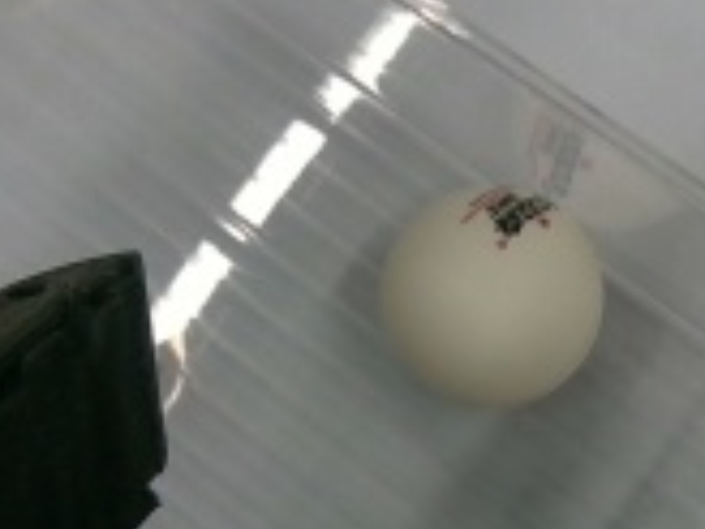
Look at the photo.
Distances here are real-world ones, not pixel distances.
### How far is pixel x=689, y=10 to pixel x=32, y=354? Round it. Use a full sentence.
The segment joining pixel x=689, y=10 and pixel x=32, y=354 has a length of 6 in.

### How far off is pixel x=625, y=423 from pixel x=298, y=212? Round it. Use a full sentence.
In the real scene, pixel x=298, y=212 and pixel x=625, y=423 are separated by 3 in, point to point.

### Depth to pixel x=298, y=212, please. Round it. Use a full sentence.
In camera coordinates, pixel x=298, y=212 has a depth of 8 in.

